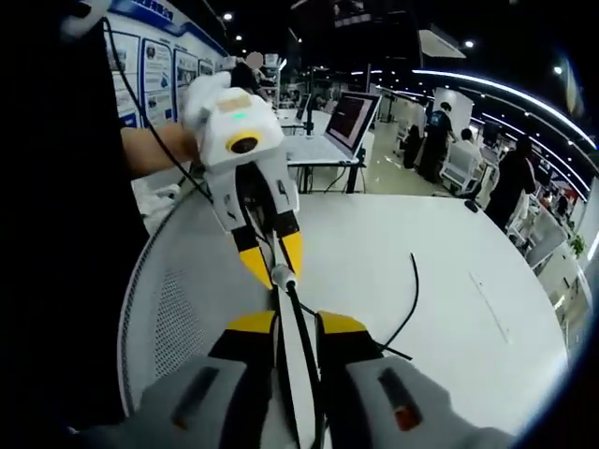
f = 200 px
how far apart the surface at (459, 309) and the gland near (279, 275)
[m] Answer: Roughly 0.48 m
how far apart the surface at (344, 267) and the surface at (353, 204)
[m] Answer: Roughly 0.30 m
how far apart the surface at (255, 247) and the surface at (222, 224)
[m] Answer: Roughly 0.04 m
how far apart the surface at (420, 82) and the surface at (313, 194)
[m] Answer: Roughly 5.26 m
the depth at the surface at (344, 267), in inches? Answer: Roughly 18 in
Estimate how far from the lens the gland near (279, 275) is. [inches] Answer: Roughly 7 in
